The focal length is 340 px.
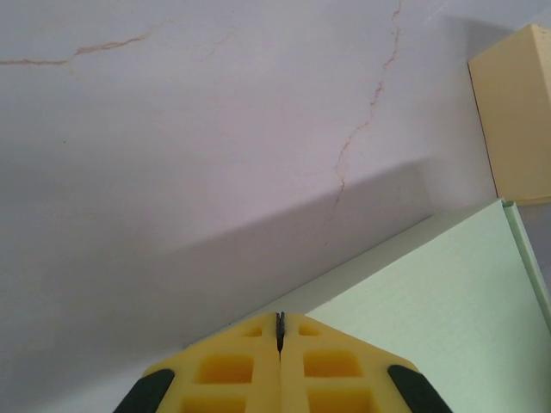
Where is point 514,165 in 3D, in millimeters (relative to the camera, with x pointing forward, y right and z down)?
(208, 148, -25)

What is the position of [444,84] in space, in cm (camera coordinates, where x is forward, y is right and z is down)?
(21.5, 10.8, -7.8)

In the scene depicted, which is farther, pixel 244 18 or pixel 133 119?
pixel 244 18

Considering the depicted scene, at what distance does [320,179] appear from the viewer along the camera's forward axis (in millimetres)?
161

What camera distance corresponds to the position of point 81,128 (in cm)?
12.0

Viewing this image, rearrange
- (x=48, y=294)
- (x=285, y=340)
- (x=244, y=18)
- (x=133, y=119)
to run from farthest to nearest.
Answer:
(x=244, y=18) → (x=133, y=119) → (x=48, y=294) → (x=285, y=340)

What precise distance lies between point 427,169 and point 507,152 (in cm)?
6.2

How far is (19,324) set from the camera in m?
0.103

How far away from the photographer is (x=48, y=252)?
0.110m

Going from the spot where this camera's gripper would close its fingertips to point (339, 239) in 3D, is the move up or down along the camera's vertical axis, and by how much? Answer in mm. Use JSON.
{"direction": "up", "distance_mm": 19}

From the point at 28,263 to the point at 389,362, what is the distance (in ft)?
0.360

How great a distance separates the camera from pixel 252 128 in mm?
150

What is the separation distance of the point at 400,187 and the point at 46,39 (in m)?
0.170

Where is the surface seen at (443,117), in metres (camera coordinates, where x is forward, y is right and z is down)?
(0.209, 0.104, -0.055)

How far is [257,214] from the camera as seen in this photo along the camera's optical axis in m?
0.144

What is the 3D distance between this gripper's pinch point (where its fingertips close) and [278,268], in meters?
0.051

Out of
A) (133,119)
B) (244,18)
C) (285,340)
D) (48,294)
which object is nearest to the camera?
(285,340)

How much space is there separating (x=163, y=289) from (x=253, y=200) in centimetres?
5.0

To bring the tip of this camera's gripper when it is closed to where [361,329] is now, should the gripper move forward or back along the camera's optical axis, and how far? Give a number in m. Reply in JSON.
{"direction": "forward", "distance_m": 0.021}

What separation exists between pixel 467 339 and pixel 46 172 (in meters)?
0.169

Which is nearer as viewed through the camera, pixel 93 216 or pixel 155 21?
pixel 93 216

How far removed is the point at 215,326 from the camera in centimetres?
12.9

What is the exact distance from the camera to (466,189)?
20.7 centimetres

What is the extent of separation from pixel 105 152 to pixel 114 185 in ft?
0.041

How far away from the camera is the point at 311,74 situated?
0.169 metres

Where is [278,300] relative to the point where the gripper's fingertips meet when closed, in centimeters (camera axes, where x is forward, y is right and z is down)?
(4.4, -0.1, 0.4)

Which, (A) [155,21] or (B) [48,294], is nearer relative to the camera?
(B) [48,294]
